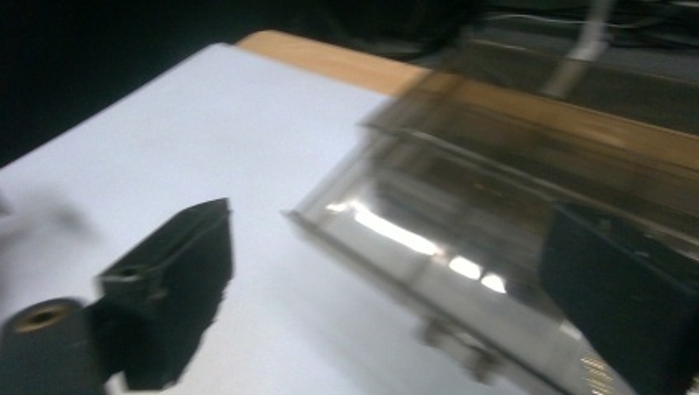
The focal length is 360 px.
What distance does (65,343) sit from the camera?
50 millimetres

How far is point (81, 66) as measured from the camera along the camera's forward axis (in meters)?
0.76

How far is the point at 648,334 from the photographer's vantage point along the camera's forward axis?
64mm

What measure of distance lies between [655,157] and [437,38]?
142.4cm

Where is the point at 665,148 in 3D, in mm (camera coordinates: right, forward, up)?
(212, 238, 32)

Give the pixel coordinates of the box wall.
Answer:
(462,239)

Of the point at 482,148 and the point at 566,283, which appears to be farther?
the point at 482,148

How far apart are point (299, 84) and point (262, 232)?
0.24 m

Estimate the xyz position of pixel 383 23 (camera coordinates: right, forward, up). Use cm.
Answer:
(14.0, 145.4, 70.7)

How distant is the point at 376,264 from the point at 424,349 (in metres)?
0.07

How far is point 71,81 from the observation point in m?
0.74

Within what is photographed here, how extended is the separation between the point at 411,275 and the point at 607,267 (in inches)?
8.12

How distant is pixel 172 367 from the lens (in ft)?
0.21

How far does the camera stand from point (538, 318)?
0.779 feet

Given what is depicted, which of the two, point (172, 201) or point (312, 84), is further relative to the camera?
point (312, 84)

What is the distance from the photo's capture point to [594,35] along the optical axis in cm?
132.7

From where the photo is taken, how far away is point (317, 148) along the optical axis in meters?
0.39

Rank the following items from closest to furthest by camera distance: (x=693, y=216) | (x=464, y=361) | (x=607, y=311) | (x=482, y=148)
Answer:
(x=607, y=311) → (x=464, y=361) → (x=693, y=216) → (x=482, y=148)
